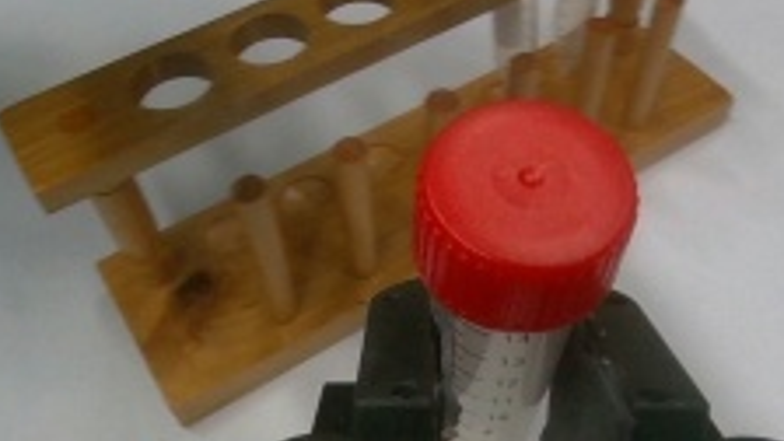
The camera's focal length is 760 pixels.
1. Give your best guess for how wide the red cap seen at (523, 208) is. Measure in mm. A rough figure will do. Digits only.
19
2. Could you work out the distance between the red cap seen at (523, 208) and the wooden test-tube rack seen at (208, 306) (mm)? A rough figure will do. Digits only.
198
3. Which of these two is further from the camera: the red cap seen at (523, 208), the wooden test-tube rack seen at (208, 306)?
wooden test-tube rack
